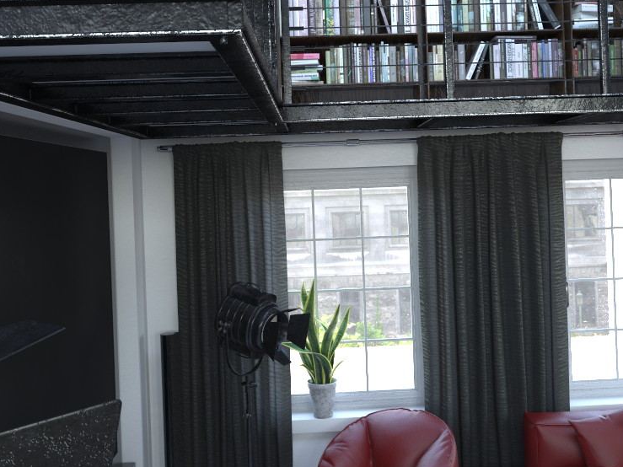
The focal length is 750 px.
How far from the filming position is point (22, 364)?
314 cm

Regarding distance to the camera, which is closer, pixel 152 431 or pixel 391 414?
pixel 391 414

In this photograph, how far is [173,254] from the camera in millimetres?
4841

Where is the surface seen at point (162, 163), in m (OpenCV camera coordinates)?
(-0.95, -0.45, 4.80)

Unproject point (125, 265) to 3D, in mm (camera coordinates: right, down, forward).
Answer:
(-1121, 187, 4591)

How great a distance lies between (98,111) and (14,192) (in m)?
0.52

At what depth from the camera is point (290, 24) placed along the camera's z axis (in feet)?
14.7

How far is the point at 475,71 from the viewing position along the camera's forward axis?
4541 mm

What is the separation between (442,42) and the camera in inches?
177

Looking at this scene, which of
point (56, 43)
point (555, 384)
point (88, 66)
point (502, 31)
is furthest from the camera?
point (555, 384)

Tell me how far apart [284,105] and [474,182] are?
149cm

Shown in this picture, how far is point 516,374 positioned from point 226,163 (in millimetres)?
2271

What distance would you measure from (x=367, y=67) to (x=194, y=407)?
2.36 m

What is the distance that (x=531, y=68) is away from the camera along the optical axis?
4500 mm

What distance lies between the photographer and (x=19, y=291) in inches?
123

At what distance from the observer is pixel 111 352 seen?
14.6 feet

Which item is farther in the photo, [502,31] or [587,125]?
[587,125]

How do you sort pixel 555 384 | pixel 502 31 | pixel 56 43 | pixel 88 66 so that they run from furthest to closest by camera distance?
pixel 555 384 → pixel 502 31 → pixel 88 66 → pixel 56 43

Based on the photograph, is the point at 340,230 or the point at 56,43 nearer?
the point at 56,43

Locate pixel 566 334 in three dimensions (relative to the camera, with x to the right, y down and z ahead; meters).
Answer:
(1.65, 0.65, 4.80)

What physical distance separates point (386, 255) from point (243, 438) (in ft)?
4.84

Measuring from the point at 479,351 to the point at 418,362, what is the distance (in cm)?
44

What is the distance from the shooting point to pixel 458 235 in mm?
4694
